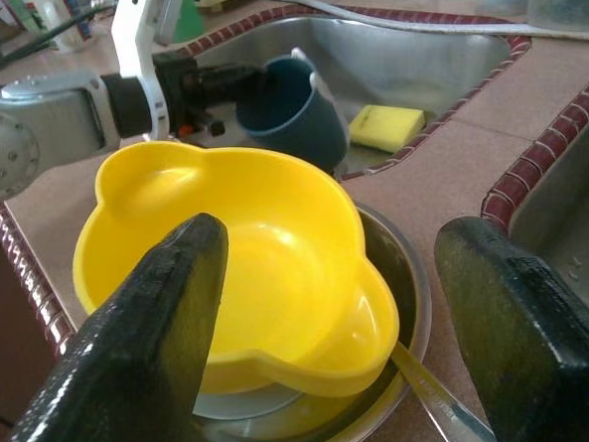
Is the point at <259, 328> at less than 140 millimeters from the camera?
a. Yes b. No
b. No
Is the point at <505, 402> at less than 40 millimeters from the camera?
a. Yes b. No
b. No
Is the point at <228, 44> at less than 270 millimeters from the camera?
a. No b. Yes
a. No
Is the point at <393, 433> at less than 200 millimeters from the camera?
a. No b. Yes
b. Yes
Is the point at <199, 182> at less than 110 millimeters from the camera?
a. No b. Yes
a. No
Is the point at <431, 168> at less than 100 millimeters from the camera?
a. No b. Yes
a. No
